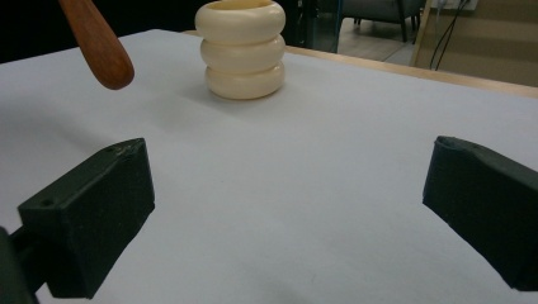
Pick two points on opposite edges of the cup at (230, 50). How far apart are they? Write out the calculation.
True size ≈ 9.5 cm
Edges: (201, 50), (283, 50)
Size in the image = 283 - 201 = 82 px
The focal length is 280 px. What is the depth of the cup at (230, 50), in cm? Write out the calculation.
Distance = focal length * true size / size in the image = 280 * 9.5 / 82 = 32.4 cm
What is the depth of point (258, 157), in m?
0.242
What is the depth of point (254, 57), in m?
0.303
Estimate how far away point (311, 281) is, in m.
0.150
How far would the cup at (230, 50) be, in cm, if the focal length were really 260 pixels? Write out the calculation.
Distance = focal length * true size / size in the image = 260 * 9.5 / 82 = 30.1 cm
